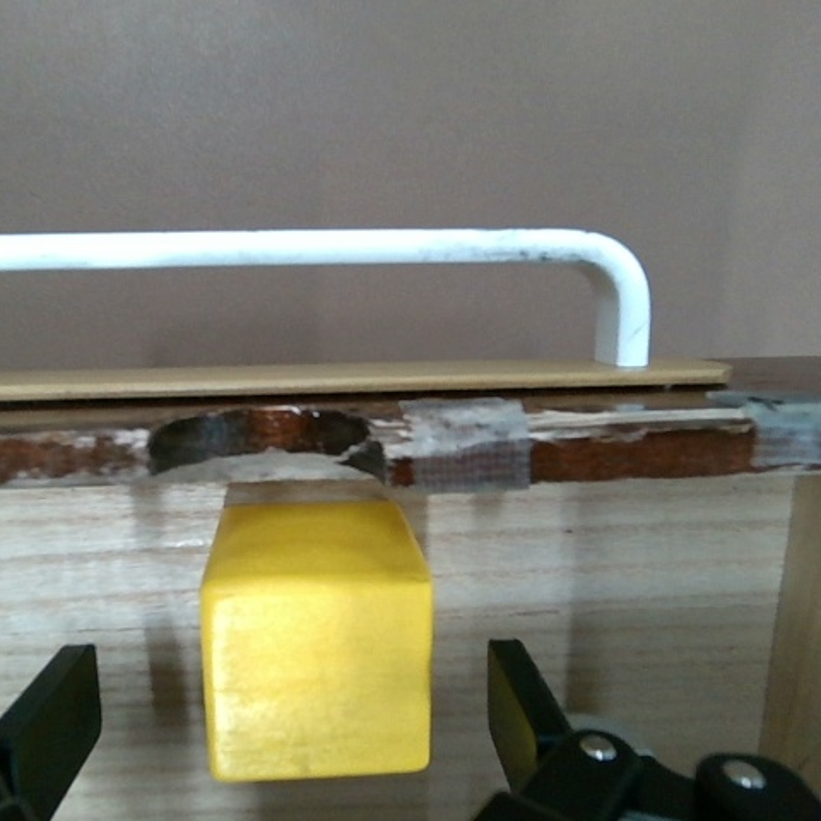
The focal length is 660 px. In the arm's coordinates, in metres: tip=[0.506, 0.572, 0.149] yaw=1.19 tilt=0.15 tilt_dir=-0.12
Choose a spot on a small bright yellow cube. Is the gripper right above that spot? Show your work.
Small bright yellow cube: pixel (317, 635)
Spot straight below the gripper: (294, 654)
Error right in the picture ~ 0.006 m
Error up in the picture ~ 0.020 m
Picture right, in the arm's axes = (cos(yaw), sin(yaw)) = (cos(1.19), sin(1.19)) = (0.372, 0.928)
Picture up, in the arm's axes = (-sin(yaw), cos(yaw)) = (-0.928, 0.372)
Move = error right * picture right + error up * picture up = 0.006 * (0.372, 0.928) + 0.020 * (-0.928, 0.372) = (-0.016, 0.013) m
Target = tip + move = (0.506, 0.572) + (-0.016, 0.013) = (0.490, 0.585) m
Distance to move = sqrt((-0.016)**2 + 0.013**2) = 0.021 m
Lined up (within 0.02 m)? 0.021 >= 0.02, so no
